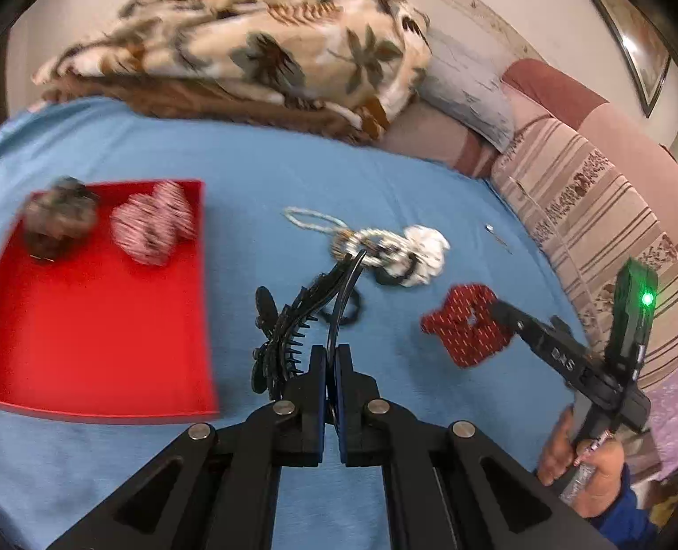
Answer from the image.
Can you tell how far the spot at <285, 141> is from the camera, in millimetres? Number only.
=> 448
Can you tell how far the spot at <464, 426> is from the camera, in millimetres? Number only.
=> 64
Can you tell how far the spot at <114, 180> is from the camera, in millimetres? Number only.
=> 251
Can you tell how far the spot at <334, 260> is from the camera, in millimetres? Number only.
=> 307
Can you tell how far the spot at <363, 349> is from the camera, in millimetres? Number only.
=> 248
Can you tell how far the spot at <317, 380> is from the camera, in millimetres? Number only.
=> 92
